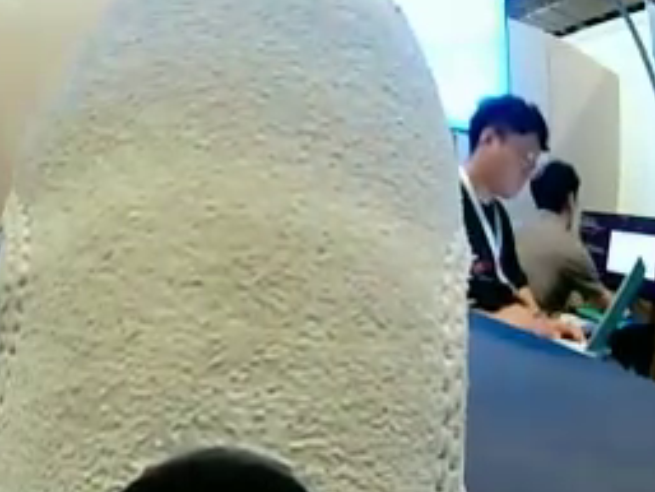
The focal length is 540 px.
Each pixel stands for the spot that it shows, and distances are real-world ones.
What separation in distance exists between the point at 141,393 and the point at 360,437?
0.024m

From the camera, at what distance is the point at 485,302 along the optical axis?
1.478 meters

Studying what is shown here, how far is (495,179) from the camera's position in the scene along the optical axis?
4.767ft

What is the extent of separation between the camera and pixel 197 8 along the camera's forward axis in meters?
0.062

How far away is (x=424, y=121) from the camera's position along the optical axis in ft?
0.231

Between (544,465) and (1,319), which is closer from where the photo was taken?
(1,319)

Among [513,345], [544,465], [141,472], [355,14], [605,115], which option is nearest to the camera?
[141,472]

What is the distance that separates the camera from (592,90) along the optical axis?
8.841 ft

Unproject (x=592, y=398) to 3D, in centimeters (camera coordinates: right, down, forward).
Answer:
(18.6, 9.6, 32.6)

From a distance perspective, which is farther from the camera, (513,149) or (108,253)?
(513,149)

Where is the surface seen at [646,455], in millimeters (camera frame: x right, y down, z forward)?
(175, 101, 233)

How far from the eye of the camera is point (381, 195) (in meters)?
0.064

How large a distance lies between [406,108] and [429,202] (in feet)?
0.042

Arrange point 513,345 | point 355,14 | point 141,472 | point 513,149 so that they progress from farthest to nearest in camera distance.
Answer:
point 513,149
point 513,345
point 355,14
point 141,472

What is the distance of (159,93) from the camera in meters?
0.059

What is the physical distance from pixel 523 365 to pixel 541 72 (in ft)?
8.071

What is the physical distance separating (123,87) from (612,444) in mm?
287

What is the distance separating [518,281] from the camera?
1.594 m

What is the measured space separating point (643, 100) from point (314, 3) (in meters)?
3.390

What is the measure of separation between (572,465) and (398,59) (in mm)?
223

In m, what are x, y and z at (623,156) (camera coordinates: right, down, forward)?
(1.798, -0.548, 2.857)

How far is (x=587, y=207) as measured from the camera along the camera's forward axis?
8.792 feet

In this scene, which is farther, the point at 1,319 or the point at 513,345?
the point at 513,345
